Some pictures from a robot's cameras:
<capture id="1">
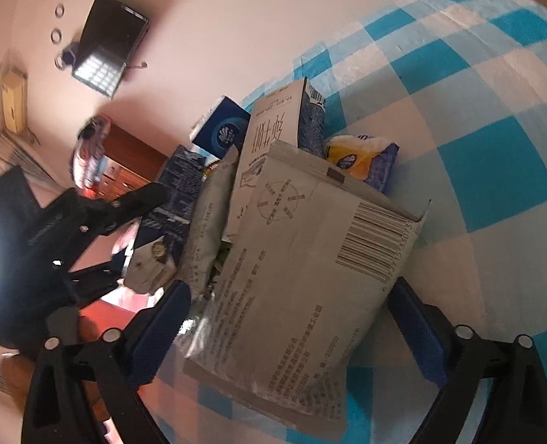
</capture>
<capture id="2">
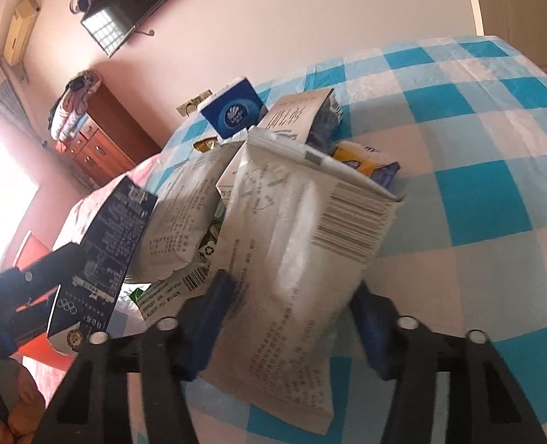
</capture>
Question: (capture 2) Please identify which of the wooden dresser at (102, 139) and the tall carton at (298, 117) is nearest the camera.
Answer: the tall carton

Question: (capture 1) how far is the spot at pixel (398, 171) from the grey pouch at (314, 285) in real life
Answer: about 10 cm

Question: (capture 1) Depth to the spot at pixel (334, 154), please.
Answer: about 17 cm

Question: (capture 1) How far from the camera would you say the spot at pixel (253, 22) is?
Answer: about 98 cm

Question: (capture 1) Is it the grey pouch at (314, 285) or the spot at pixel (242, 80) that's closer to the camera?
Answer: the grey pouch at (314, 285)

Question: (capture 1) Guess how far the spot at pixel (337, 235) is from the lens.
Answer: about 11 cm

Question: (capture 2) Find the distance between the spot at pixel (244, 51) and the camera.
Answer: about 117 cm

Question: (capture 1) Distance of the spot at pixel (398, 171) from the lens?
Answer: about 14 cm

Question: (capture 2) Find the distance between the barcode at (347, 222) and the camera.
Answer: about 9 cm

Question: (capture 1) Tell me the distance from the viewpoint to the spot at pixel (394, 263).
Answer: about 10 cm

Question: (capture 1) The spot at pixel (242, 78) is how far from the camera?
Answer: about 132 cm

